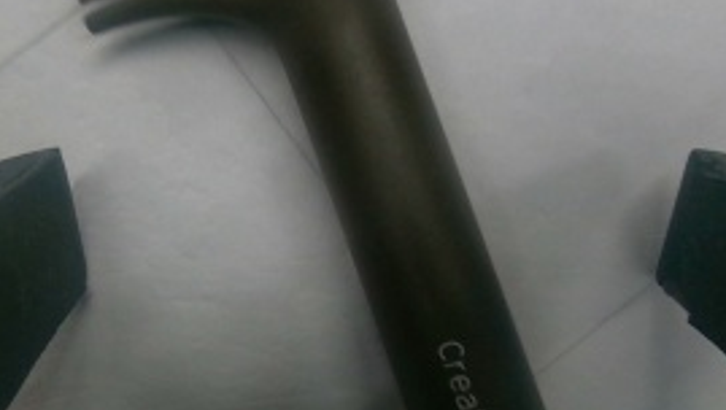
Input: Where along the depth axis is pixel 49,262, counting from the camera?
[a] 142 millimeters
[b] 73 millimeters
Output: b
Input: From where this photo was taken, how far away is pixel 638,190?
[a] 53 millimeters
[b] 14 millimeters
[c] 27 millimeters
[d] 101 millimeters
Output: d
Input: Need depth of pixel 260,176 from the camera.
[a] 145 millimeters
[b] 63 millimeters
[c] 96 millimeters
[d] 219 millimeters
Output: c
Input: If you stretched a string from pixel 49,262 straight to pixel 260,176, how long would it be?
[a] 16 millimeters
[b] 35 millimeters
Output: b
Input: Pixel 327,360: more than 60 millimeters from the lens or not?
[a] Yes
[b] No
Output: a
